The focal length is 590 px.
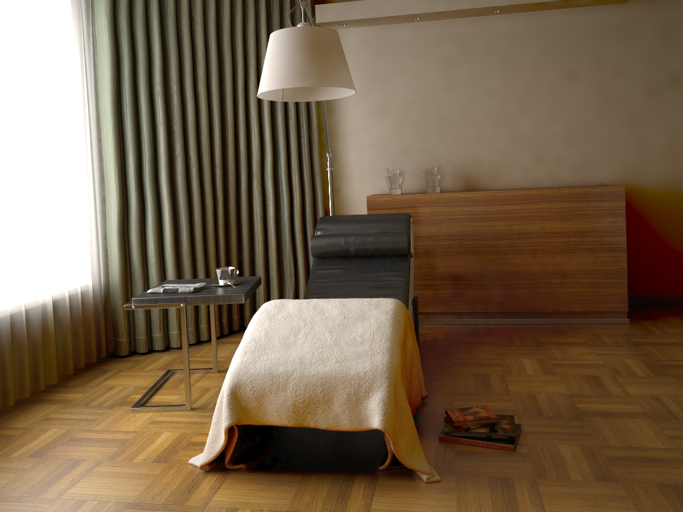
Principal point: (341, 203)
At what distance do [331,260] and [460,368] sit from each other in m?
0.93

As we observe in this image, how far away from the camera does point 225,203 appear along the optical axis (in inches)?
158

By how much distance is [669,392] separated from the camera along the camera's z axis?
2636mm

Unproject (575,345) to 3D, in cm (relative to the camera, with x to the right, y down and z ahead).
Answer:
(135, 82, 341)

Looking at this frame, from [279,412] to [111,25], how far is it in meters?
2.55

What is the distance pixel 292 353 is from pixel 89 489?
0.82 meters

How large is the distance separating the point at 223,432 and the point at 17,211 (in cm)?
155

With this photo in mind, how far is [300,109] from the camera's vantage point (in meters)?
4.26

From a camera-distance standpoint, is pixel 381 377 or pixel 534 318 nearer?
pixel 381 377

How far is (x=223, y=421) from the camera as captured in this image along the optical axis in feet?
6.61

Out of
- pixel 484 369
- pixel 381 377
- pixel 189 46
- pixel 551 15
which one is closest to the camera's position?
pixel 381 377

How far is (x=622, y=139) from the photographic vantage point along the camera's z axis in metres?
4.18

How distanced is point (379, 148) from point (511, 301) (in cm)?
147

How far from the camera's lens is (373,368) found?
201 cm

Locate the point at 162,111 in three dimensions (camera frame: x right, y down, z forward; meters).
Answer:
(-1.11, -0.57, 3.64)

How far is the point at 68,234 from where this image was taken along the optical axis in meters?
3.23

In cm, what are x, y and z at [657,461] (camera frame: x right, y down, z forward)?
(109, 89, 203)

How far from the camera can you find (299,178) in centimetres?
423

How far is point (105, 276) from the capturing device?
356cm

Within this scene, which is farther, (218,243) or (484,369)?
(218,243)

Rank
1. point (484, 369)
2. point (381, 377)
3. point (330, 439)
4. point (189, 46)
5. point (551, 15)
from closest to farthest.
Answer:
point (381, 377)
point (330, 439)
point (484, 369)
point (189, 46)
point (551, 15)

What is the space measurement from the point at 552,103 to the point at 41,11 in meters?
3.32

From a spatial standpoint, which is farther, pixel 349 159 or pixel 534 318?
pixel 349 159
